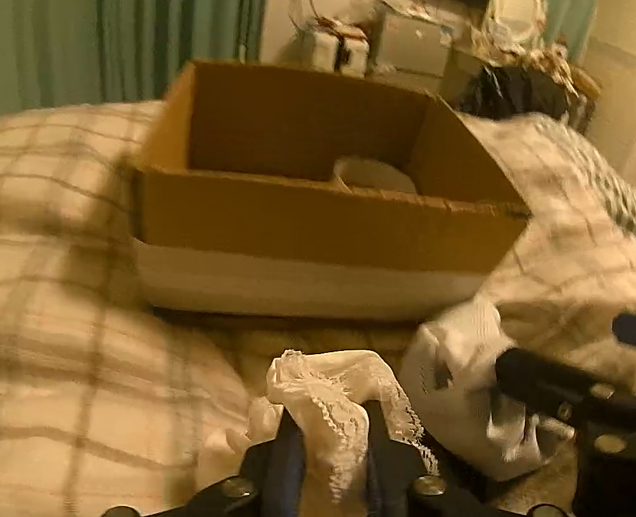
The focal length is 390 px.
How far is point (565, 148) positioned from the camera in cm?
39.3

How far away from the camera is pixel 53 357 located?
0.145 m

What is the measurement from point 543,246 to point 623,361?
0.565 feet

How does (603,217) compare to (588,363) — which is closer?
(588,363)

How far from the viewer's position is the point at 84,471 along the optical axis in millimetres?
109

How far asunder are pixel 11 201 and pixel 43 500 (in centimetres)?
20.4

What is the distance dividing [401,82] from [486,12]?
868mm

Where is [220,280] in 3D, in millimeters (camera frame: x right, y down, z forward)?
(-51, 11, 199)

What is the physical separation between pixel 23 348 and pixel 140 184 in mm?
93

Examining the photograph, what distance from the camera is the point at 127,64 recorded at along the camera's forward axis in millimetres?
1860

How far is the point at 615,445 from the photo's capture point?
0.058 meters

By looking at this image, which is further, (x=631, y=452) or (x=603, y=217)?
(x=603, y=217)

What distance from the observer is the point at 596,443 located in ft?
0.195

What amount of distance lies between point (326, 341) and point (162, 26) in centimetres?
225.2

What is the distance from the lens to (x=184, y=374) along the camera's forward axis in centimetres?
18.9

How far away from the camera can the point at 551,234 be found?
0.318m

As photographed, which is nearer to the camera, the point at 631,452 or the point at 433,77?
the point at 631,452

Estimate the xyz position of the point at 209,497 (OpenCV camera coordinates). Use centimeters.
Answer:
(-2.3, 4.8, 6.7)

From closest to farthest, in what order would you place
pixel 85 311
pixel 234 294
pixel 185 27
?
1. pixel 85 311
2. pixel 234 294
3. pixel 185 27

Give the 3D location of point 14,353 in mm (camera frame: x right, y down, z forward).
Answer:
(-140, 37, 135)

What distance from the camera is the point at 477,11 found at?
77.00 inches

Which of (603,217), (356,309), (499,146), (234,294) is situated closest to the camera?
(234,294)

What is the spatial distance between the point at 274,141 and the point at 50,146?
7.85 inches
